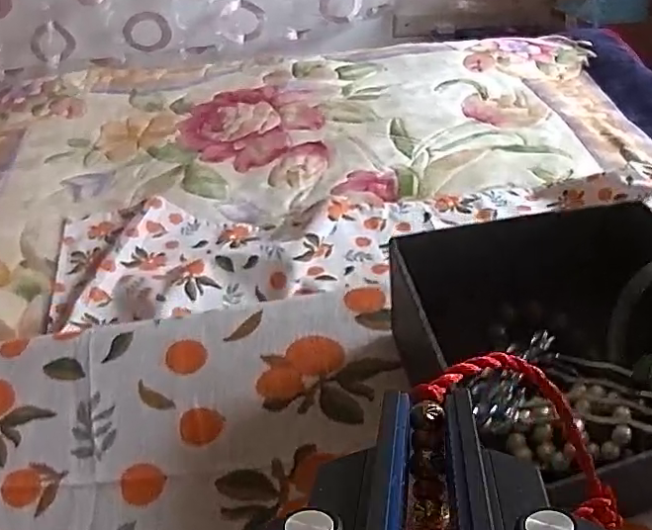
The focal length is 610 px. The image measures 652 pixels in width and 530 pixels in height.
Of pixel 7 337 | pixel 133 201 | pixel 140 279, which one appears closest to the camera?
pixel 7 337

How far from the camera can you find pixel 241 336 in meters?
0.295

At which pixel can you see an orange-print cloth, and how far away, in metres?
(152, 434), 0.255 metres

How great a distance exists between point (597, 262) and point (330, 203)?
1.944 feet

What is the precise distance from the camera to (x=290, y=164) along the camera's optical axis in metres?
0.956

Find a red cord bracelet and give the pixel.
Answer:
[508, 375]

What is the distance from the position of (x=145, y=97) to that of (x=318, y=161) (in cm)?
46.5

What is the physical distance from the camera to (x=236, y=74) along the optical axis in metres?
1.249

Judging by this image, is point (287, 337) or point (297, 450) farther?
point (287, 337)

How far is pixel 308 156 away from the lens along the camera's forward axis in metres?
0.968

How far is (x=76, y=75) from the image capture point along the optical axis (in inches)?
49.03

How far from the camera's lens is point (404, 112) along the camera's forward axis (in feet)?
3.485

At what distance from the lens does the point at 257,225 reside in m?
0.833

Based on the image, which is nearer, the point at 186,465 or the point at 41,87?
the point at 186,465

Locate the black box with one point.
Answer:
(429, 310)

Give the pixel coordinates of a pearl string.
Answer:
(586, 423)

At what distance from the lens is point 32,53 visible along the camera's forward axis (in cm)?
181.3

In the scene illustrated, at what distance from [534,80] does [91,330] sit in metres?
1.096

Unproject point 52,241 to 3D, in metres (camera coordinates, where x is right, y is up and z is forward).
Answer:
(-0.392, 0.031, 0.807)

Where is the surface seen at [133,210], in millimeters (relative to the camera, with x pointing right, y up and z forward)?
(-287, 79, 867)

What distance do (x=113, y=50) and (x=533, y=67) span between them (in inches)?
54.35
